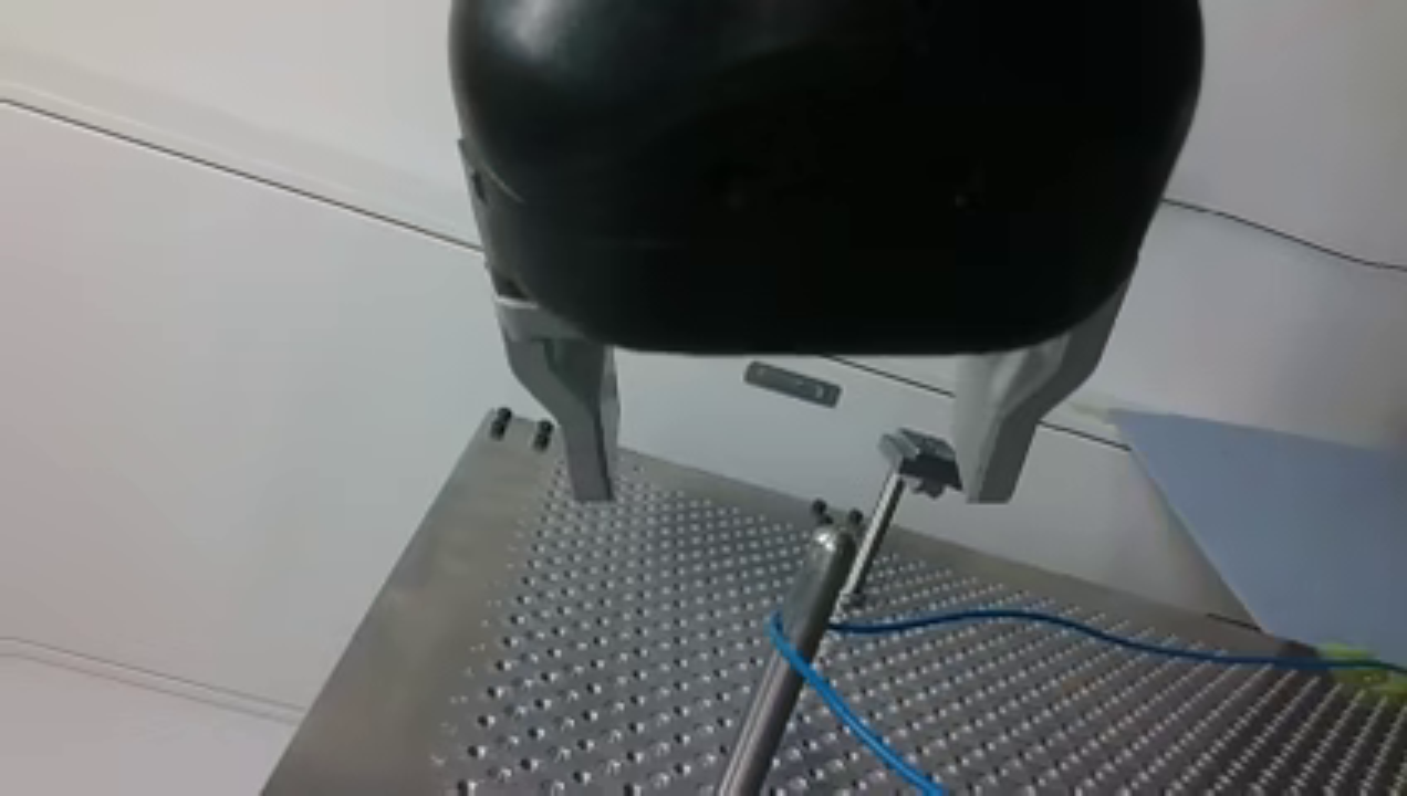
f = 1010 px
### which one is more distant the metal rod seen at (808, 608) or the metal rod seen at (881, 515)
The metal rod seen at (881, 515), I'd say.

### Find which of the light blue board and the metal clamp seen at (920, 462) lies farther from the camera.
My answer is the light blue board.

